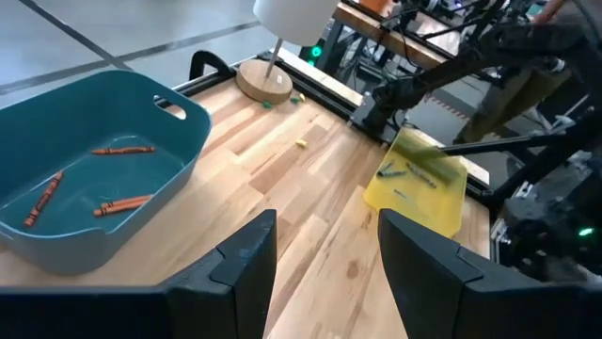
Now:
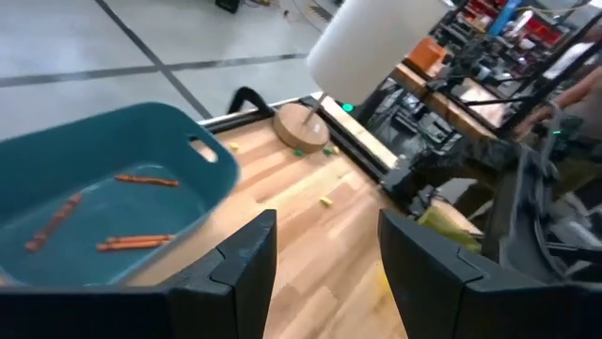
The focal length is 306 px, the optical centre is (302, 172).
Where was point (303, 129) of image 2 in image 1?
[266, 82]
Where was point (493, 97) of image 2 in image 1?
[446, 27]
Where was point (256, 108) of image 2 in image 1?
[217, 70]
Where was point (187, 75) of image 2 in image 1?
[141, 63]
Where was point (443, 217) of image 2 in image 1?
[412, 139]
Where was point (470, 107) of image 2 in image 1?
[427, 40]
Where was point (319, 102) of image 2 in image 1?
[275, 53]
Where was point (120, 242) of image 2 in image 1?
[114, 206]
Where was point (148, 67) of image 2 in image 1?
[97, 62]
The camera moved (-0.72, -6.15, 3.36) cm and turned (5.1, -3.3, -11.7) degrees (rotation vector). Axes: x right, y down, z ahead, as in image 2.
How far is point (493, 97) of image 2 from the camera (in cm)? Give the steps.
In image 1: (446, 27)
Lens distortion: small
Corrected for the turn = (446, 27) rotated by (-5.1, 3.3, 11.7) degrees = (487, 88)
Parallax in y = 88 - 97 = -9 px, too small to triangulate
Estimated depth: about 180.6 cm
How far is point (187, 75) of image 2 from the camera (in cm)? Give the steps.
In image 1: (141, 63)
Lens distortion: small
Corrected for the turn = (141, 63) rotated by (-5.1, 3.3, 11.7) degrees = (188, 68)
Parallax in y = 68 - 75 = -7 px, too small to triangulate
Estimated depth: about 228.0 cm
